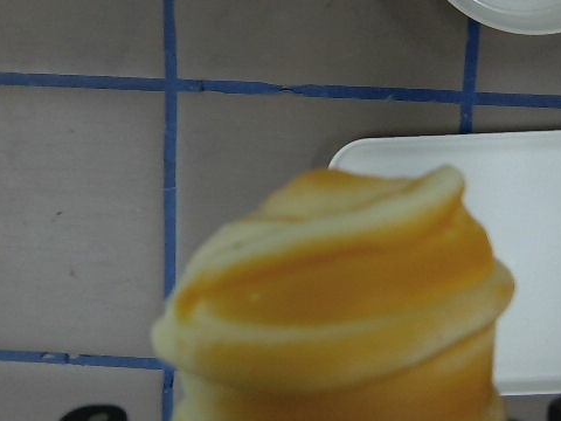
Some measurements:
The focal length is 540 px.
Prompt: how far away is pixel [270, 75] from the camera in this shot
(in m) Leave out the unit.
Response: 0.428

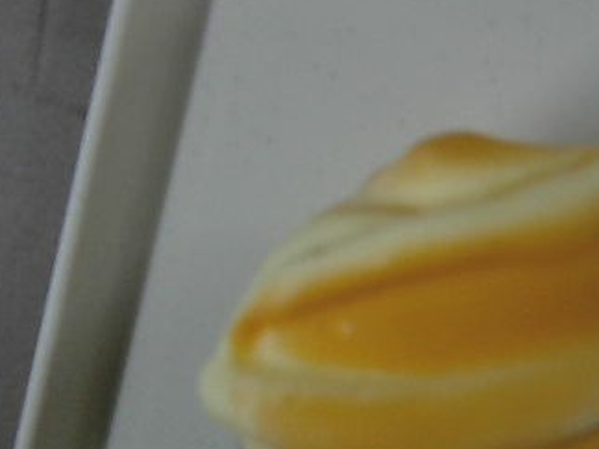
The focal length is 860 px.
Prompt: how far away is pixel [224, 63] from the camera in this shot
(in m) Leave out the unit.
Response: 0.134

